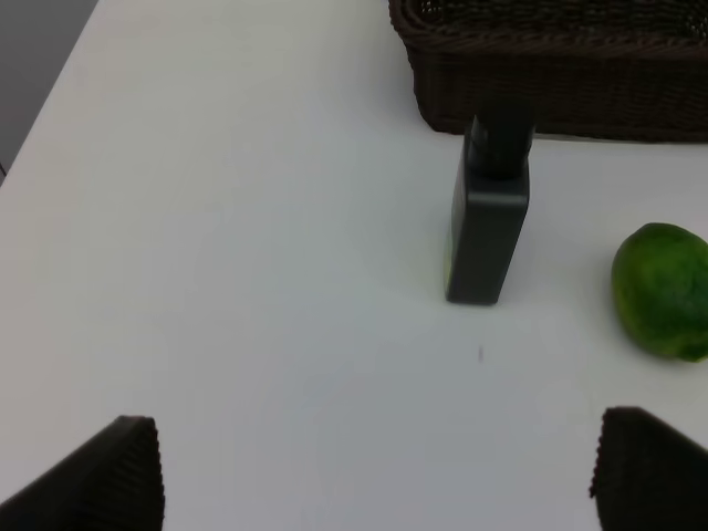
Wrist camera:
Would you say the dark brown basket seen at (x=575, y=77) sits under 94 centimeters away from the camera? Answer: Yes
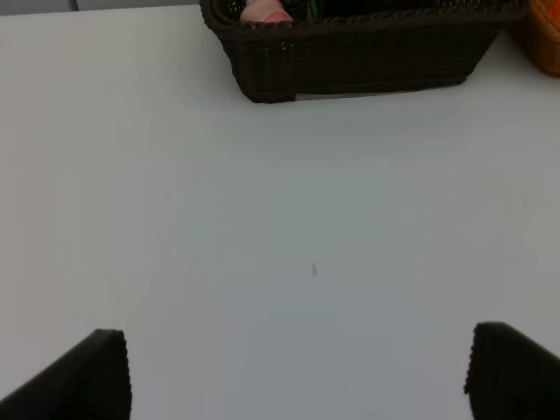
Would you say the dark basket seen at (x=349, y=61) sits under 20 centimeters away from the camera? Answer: No
